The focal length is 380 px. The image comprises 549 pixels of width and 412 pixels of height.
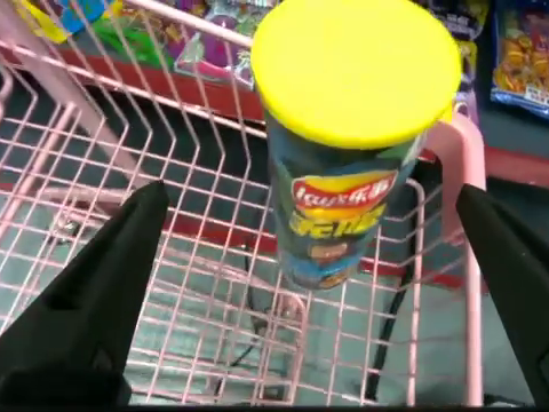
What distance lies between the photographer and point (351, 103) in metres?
0.120

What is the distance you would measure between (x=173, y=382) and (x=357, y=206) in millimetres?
802

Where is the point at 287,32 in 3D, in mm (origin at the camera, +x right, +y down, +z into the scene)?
(5, -61, 130)

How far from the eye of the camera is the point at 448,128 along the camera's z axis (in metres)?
0.230

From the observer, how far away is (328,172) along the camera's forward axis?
0.136 meters

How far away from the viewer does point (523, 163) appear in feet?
1.628

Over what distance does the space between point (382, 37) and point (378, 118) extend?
0.108 ft

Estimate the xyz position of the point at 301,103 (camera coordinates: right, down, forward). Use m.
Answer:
(0.009, -0.033, 0.121)

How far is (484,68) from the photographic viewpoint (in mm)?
533

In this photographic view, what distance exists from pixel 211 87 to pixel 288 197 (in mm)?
362

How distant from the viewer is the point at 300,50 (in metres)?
0.127

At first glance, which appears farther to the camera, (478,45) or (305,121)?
(478,45)

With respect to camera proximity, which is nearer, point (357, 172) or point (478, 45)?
point (357, 172)

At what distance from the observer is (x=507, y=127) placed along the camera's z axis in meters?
0.502

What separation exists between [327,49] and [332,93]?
0.018 meters

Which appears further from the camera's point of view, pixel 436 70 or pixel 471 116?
pixel 471 116

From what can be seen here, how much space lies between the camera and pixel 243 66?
0.489 m
